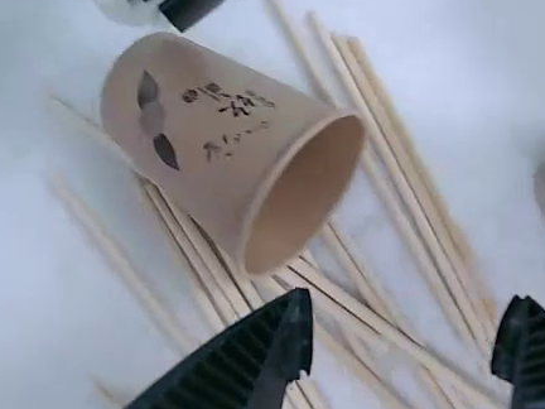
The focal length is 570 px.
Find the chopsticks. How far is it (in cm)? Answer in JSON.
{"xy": [361, 326], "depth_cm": 24.7}
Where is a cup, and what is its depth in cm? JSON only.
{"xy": [228, 145], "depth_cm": 17.8}
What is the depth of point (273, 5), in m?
0.279
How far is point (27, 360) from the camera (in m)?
0.240
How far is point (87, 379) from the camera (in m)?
0.239
